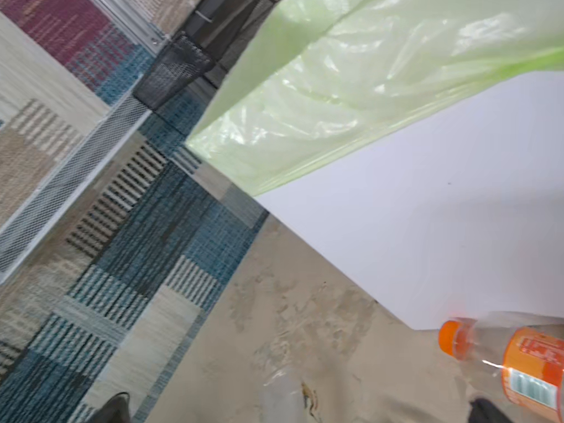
Out of point x=220, y=366 and point x=241, y=230, the one further from the camera is point x=241, y=230.
Measured from the camera, point x=72, y=377 is 756 millimeters away.
Between point x=109, y=25 and point x=199, y=20, the one lying at greater depth is point x=109, y=25.
In camera coordinates, point x=247, y=344 has a depth of 652 millimeters.
The estimated depth of point x=222, y=167 from the camera is 299 millimeters.
The segment joining point x=72, y=377 and point x=220, y=366 has a length of 311 millimeters.
